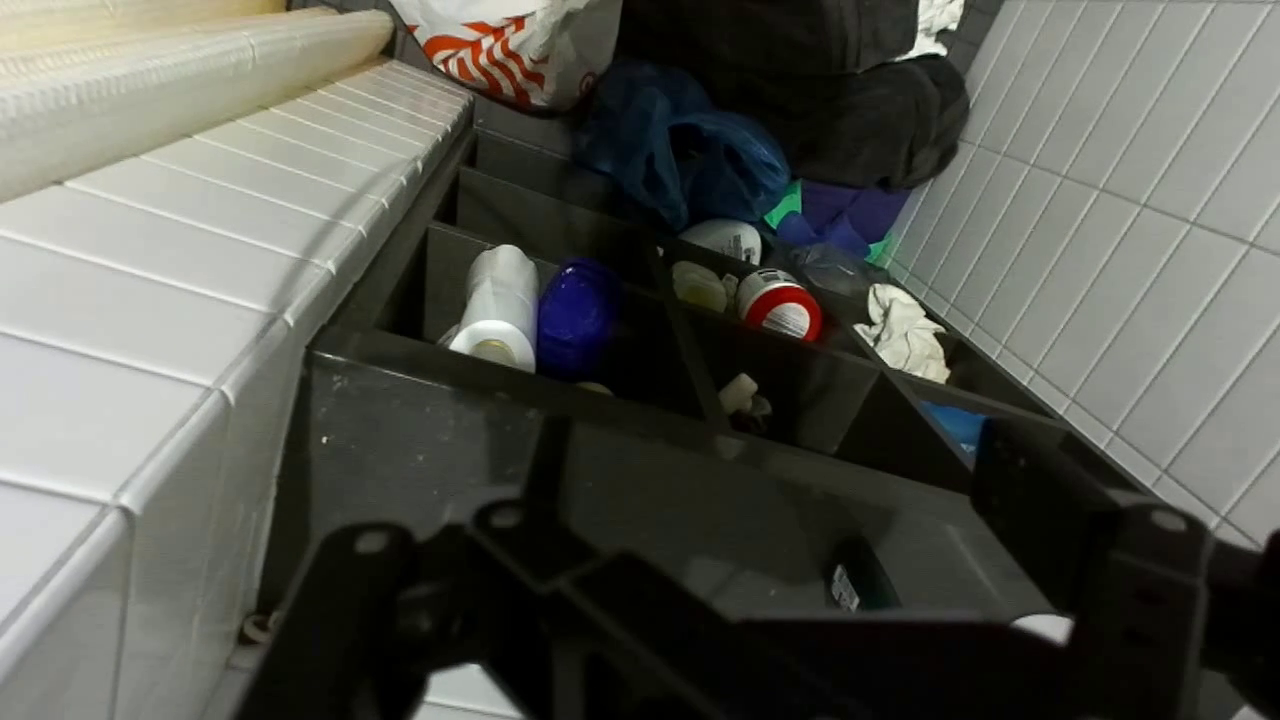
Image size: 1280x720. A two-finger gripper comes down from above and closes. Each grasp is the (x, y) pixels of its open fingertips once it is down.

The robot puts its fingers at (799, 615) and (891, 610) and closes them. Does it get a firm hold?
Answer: No

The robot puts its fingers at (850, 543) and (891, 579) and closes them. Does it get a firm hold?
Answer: Yes

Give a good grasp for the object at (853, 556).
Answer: [[813, 590], [895, 556]]

